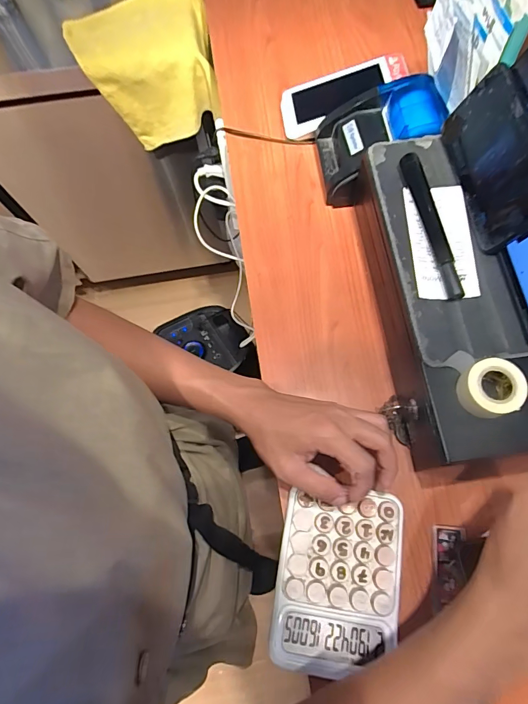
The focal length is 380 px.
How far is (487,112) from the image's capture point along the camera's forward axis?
0.36 metres

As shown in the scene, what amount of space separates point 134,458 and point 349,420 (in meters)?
0.17

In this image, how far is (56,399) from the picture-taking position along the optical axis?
0.24m

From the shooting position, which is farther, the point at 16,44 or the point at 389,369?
the point at 16,44

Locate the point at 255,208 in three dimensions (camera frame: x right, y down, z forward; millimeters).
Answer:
(-7, -187, 514)

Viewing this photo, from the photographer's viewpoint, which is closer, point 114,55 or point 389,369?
point 389,369

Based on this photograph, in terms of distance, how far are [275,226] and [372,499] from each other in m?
0.35

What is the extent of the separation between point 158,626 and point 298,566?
0.13m

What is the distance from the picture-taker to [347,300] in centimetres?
45.0

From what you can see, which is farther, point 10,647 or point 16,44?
point 16,44

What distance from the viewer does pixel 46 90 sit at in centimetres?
76.9

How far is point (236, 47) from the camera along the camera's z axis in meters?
0.67

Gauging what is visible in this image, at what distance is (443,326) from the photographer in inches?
13.08

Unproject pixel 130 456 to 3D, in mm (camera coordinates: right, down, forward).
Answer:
(-94, 76, 275)

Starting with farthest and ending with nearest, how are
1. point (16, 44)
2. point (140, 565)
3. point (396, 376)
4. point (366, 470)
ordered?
1. point (16, 44)
2. point (396, 376)
3. point (366, 470)
4. point (140, 565)

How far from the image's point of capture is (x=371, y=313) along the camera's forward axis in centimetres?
44.5

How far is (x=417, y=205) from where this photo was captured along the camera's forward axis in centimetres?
38.0

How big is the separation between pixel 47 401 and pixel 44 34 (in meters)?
0.96

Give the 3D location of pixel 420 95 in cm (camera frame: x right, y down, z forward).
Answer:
(18.8, -30.2, 45.3)

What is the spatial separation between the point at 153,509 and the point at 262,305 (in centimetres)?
27.0

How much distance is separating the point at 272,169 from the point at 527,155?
1.032 feet

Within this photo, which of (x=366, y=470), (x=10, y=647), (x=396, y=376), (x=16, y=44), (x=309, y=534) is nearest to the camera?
(x=10, y=647)

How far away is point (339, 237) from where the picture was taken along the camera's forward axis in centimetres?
48.4
